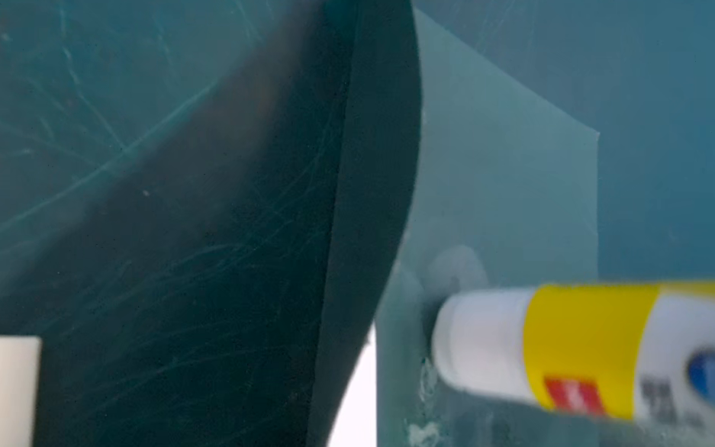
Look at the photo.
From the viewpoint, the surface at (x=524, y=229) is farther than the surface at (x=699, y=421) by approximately 6.1cm.
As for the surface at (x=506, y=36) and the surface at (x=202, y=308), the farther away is the surface at (x=506, y=36).
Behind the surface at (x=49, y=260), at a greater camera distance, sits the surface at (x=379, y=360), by 4.2cm.
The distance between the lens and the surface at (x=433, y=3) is 14.7cm.
